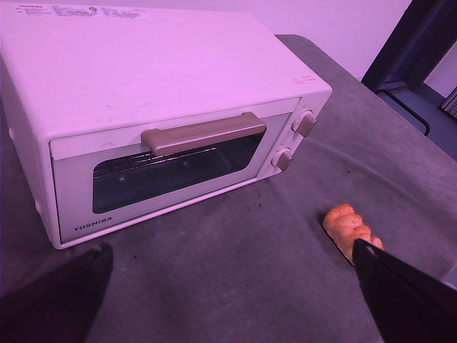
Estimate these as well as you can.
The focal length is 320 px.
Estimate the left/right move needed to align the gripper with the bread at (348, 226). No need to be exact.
18 centimetres right

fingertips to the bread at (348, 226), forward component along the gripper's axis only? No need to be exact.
34 centimetres

